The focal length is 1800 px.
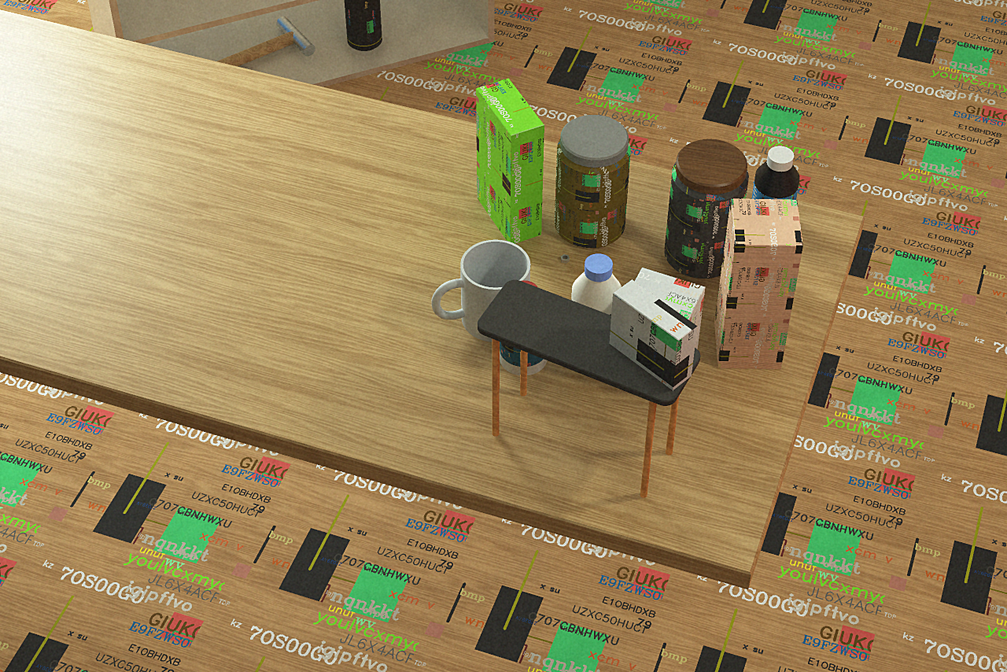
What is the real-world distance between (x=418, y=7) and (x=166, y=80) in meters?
1.422

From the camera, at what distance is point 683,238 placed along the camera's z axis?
2.058 metres

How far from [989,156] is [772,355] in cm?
159.9

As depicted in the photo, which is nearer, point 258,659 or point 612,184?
point 612,184

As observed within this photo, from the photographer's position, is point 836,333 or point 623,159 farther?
point 836,333

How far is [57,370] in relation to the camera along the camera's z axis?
200.1 cm

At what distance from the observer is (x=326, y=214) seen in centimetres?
217.1

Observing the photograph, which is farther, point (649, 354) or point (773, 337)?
point (773, 337)

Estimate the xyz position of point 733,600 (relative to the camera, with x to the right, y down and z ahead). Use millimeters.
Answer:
(350, 403, 2732)

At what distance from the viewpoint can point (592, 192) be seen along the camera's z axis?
206.0 centimetres

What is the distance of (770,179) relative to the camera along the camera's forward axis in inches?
82.22

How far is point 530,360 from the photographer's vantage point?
6.500 feet

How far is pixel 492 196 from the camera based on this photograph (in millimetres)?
2137

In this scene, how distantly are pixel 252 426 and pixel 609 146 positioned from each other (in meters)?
0.510

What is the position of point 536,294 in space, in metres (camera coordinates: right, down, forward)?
(0.034, -0.043, 1.851)

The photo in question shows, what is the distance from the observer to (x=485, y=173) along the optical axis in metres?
2.130

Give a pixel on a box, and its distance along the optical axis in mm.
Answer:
(758, 282), 1904 mm

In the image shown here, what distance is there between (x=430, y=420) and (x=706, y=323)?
343mm
